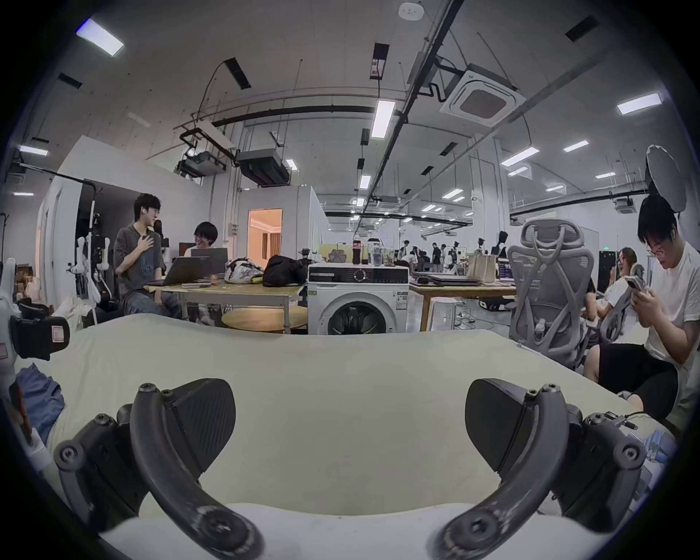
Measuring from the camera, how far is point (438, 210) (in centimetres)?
770.2

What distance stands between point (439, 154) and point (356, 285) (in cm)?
784.3

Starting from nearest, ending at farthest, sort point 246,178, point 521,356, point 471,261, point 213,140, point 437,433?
point 437,433 < point 521,356 < point 471,261 < point 213,140 < point 246,178

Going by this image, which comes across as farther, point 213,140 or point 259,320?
point 213,140

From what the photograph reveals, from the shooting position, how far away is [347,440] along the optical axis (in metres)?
0.30

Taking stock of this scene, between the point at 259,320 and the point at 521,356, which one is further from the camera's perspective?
the point at 259,320

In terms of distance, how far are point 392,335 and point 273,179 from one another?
5765 millimetres

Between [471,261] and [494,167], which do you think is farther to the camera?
[494,167]

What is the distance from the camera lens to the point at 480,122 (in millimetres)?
2276

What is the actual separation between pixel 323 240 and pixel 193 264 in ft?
22.17

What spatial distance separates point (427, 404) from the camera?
393mm

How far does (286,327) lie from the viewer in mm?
1183

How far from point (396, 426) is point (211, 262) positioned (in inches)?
54.35

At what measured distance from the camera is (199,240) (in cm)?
136.4

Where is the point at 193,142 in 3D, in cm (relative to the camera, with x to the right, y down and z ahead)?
(-383.3, -336.2, 334.3)

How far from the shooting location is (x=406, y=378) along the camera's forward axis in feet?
1.68

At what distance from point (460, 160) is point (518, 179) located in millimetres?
2995

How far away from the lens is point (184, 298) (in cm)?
111.4

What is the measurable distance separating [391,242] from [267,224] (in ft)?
14.60

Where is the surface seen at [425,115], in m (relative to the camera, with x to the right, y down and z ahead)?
(2.161, -4.694, 4.436)

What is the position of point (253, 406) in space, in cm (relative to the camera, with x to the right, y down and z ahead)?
(-20.7, 27.1, 36.3)

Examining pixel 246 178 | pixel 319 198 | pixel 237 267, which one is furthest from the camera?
pixel 319 198

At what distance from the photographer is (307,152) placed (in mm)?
6556
